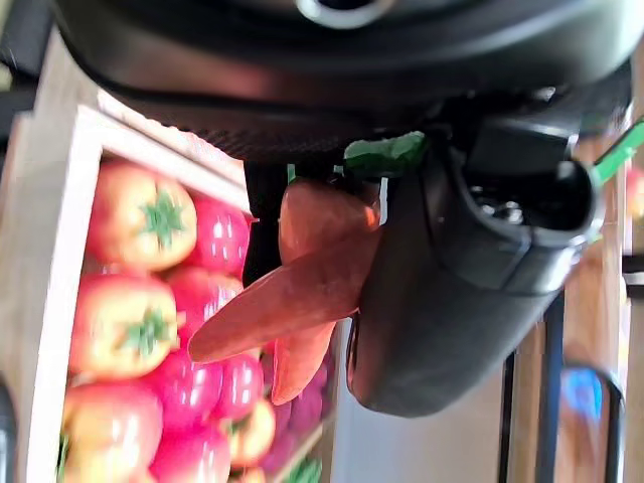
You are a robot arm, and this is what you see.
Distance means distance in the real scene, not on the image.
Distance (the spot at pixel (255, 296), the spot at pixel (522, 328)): 0.072 m
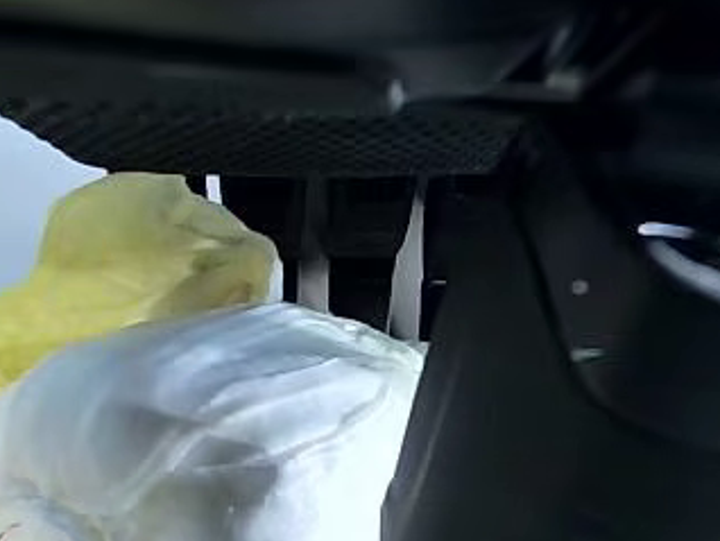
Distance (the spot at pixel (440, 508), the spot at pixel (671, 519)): 0.019 m
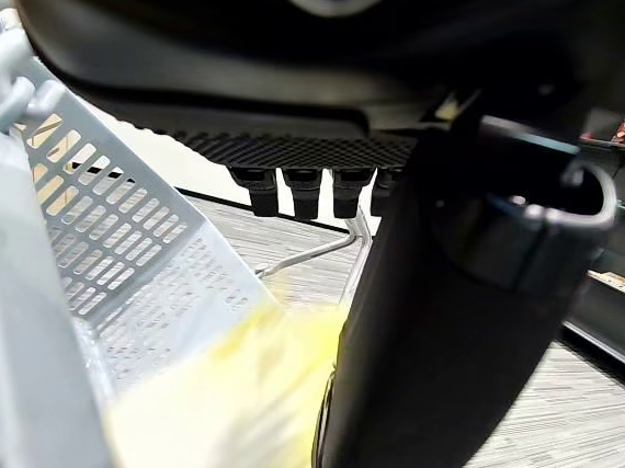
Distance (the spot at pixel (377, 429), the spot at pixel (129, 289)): 0.344 m
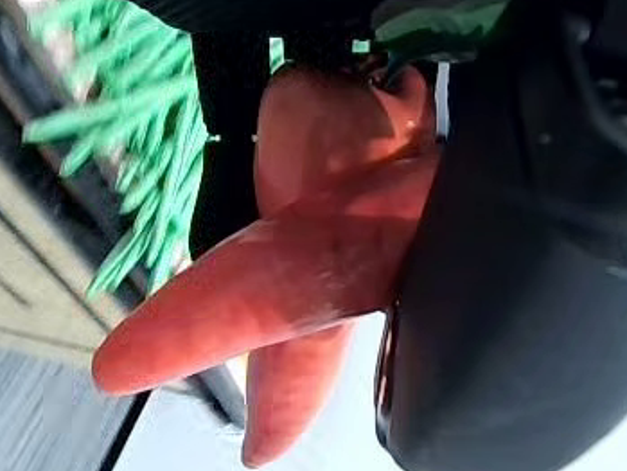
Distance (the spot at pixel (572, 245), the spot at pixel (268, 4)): 0.054 m
